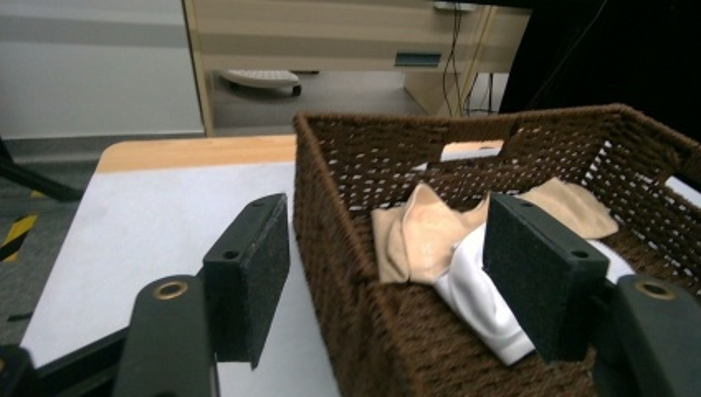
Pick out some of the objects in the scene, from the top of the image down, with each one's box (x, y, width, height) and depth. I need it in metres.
1. brown wicker basket: [294, 104, 407, 293]; 0.167 m
2. beige cloth: [372, 179, 245, 106]; 0.327 m
3. white cloth: [433, 223, 101, 143]; 0.289 m

